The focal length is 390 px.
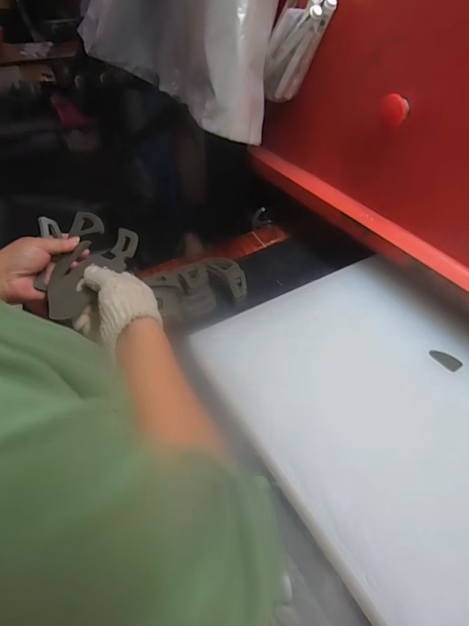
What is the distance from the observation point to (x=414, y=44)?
1.541 ft

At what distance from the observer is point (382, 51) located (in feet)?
1.614

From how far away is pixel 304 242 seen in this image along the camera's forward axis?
2.392 feet

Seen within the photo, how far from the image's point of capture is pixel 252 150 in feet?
2.446

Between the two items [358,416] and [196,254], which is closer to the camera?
[358,416]

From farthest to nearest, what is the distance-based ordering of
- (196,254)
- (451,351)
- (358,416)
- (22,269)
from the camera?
1. (196,254)
2. (358,416)
3. (451,351)
4. (22,269)

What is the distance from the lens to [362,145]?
0.579 meters

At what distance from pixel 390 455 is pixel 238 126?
0.483 m

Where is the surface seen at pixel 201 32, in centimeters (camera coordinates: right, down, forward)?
(-4.4, -36.4, 49.0)

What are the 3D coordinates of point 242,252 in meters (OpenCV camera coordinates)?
(0.014, -0.114, 0.726)

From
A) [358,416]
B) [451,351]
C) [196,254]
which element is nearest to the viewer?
[451,351]

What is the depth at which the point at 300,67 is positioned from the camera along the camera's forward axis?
558 mm

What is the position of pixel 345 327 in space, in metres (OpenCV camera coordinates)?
(0.161, 0.020, 0.565)

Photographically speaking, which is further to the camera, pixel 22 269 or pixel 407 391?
pixel 407 391

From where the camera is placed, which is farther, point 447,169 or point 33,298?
point 447,169

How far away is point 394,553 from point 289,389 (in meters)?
0.232

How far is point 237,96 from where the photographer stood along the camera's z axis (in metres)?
0.498

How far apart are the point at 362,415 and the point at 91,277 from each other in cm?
40.3

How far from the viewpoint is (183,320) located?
0.570 meters

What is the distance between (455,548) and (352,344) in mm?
260

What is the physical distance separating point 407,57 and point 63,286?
20.21 inches

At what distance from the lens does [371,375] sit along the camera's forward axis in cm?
54.6

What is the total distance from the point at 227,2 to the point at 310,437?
0.574 m
